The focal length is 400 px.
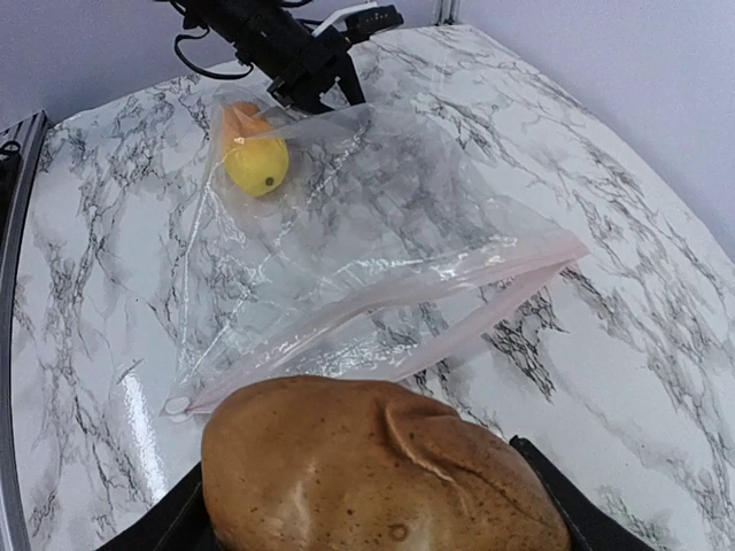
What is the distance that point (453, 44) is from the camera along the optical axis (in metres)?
0.53

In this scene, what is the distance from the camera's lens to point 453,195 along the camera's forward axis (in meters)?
0.34

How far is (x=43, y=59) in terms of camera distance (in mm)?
396

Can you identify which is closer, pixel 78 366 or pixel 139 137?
pixel 78 366

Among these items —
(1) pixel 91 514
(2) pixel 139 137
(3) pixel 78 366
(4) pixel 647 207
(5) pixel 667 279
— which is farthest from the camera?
(2) pixel 139 137

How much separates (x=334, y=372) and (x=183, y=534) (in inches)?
7.50

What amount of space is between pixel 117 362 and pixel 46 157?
13.26 inches

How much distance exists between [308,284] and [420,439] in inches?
8.91

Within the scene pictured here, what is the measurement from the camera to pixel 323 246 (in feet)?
1.00

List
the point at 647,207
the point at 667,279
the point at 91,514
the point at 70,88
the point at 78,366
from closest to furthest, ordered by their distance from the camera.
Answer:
the point at 91,514 < the point at 78,366 < the point at 667,279 < the point at 647,207 < the point at 70,88

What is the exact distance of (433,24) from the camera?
647 mm

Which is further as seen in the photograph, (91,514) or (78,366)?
(78,366)

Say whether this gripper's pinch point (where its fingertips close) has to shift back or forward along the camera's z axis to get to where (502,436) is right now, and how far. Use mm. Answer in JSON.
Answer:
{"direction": "forward", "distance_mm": 132}

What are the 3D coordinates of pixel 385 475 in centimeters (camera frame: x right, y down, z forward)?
(0.5, 3.4, 6.1)

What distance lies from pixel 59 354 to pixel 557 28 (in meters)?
0.70

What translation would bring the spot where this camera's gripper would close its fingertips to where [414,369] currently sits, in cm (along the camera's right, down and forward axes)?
(3.4, 1.0, 15.1)

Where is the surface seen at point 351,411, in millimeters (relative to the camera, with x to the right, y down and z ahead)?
(-1, 26, 70)

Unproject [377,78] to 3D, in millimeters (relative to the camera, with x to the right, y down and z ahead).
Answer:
(24, -241, 453)

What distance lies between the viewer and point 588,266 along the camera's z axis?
301mm

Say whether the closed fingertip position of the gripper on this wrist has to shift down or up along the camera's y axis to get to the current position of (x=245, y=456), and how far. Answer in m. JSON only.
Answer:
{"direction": "up", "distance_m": 0.018}

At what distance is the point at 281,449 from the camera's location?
0.07 m

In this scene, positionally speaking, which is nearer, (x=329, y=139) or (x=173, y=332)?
(x=173, y=332)

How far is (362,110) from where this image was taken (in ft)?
1.18

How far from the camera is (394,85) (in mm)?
446

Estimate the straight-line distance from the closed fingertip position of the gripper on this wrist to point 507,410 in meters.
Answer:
0.18

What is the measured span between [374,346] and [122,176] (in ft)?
1.02

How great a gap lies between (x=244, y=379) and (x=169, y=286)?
0.10 metres
